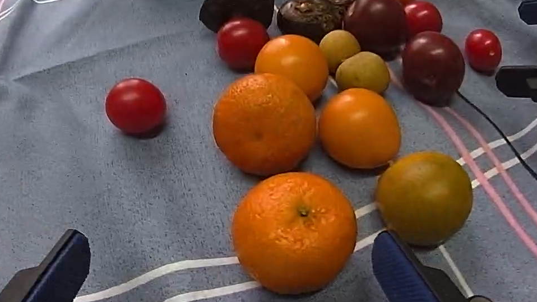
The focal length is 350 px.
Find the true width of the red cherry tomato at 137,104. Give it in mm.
31
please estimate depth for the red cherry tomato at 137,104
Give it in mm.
165
